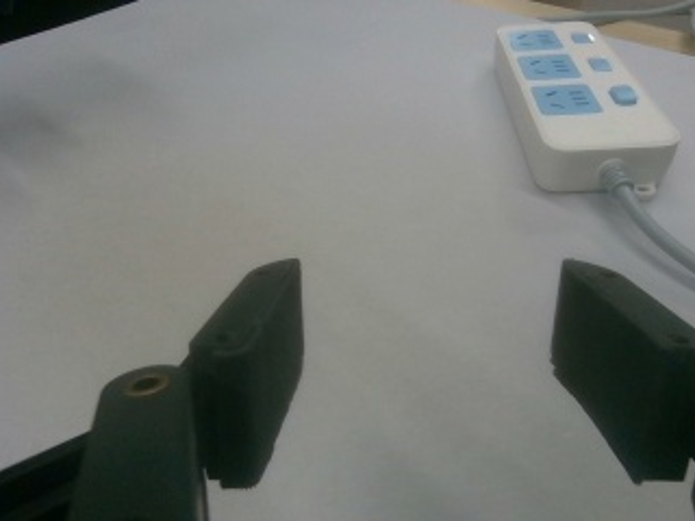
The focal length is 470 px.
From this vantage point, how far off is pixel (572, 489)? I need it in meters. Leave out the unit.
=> 0.151
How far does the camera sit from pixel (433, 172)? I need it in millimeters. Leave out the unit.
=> 277
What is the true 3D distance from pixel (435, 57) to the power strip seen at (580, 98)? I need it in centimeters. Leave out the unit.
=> 15.6
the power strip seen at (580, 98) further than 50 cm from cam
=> No.
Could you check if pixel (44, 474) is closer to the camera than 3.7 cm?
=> No.
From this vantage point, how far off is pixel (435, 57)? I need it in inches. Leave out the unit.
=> 15.0
